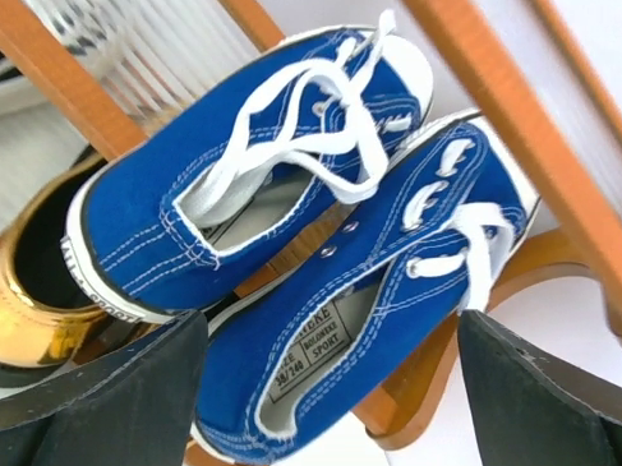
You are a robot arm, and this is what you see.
The estimated depth of the surface at column 563, row 430 from the camera is 7.6 centimeters.
The image puts the surface at column 231, row 272 at a depth of 17.7 centimeters.
For the surface at column 363, row 294 versus the surface at column 445, row 363, the deeper object is the surface at column 445, row 363.
From the lens, the surface at column 313, row 271 is about 20.1 centimeters away.
The surface at column 439, row 164 lies at roughly 22.9 centimeters from the camera.
As far as I can tell, the surface at column 543, row 314 is 31.5 centimeters from the camera.
